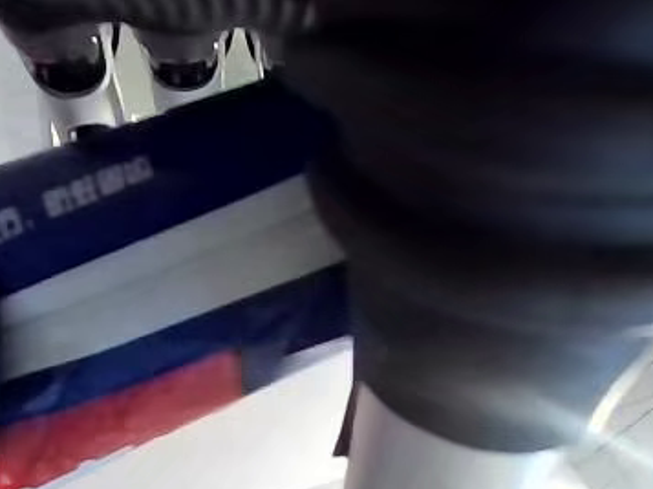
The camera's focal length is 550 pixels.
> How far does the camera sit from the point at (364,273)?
Roughly 6.7 centimeters
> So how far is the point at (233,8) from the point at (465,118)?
Roughly 4.1 centimeters
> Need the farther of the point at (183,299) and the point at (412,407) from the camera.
The point at (183,299)
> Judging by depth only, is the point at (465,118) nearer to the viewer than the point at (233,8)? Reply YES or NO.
YES
